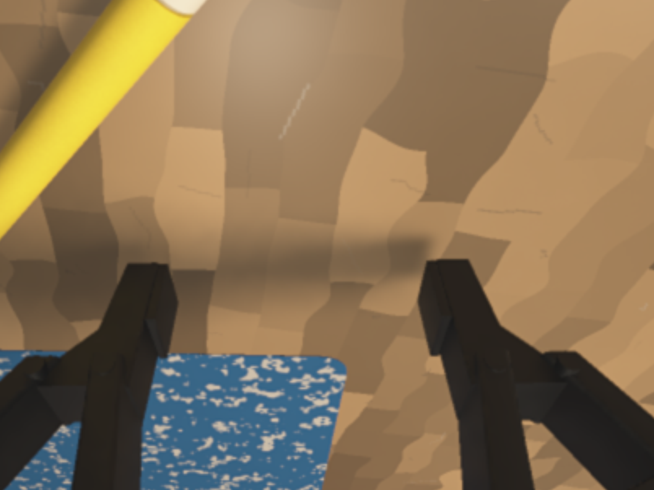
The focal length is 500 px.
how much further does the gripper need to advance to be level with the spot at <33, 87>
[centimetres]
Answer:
around 0.8 centimeters
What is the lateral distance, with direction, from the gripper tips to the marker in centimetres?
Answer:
left: 4.0 centimeters
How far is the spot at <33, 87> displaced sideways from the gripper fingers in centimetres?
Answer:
left: 5.6 centimeters
